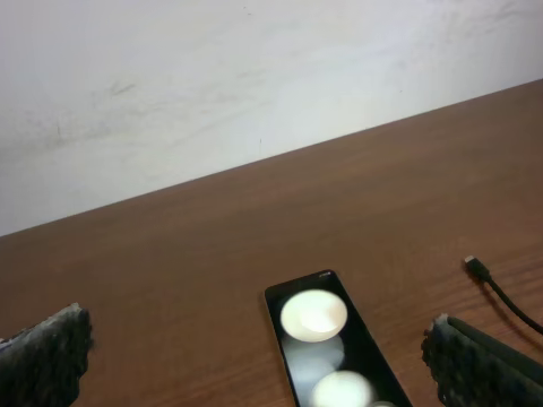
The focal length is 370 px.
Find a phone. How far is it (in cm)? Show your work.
Location: (339, 373)
Endpoints: (284, 363), (371, 337)
Apparent span = √((371 − 284)² + (363 − 337)²) = 91 px
True span ≈ 7.1 cm
Distance from the camera = focal length × true span ÷ apparent span = 370 × 7.1 ÷ 91 = 28.9 cm
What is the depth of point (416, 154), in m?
0.543
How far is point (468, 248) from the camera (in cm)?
35.2
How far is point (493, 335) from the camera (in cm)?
26.9
